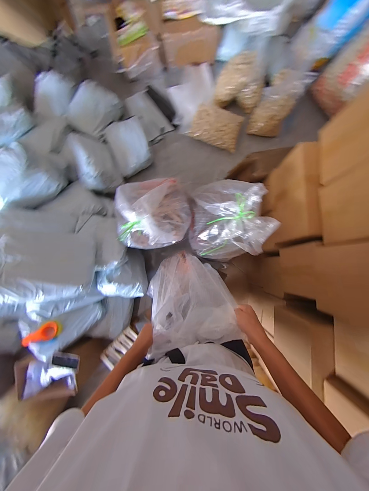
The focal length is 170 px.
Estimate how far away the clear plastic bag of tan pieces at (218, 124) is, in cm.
129.3
